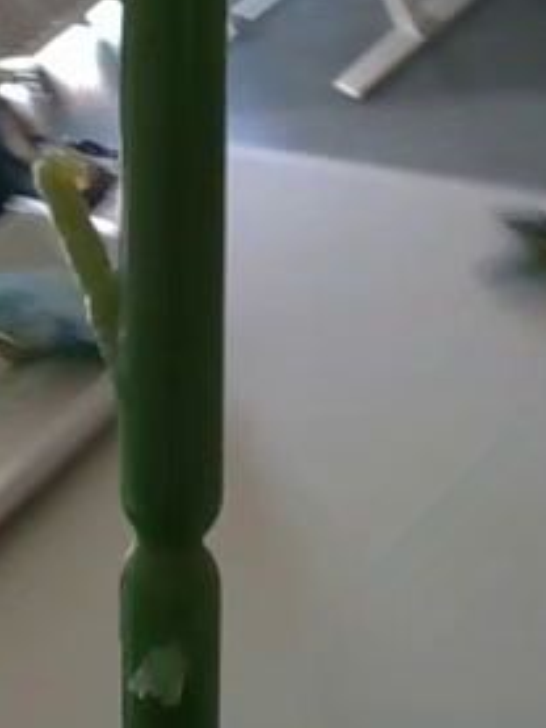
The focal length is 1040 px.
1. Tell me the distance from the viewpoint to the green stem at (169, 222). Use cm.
5.6cm
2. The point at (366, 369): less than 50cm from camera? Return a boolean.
false
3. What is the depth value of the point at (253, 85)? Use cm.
335.2cm
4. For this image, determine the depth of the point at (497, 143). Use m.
2.370m
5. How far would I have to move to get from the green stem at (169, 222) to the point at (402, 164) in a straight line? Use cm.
252.3cm
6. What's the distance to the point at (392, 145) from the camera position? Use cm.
261.3cm
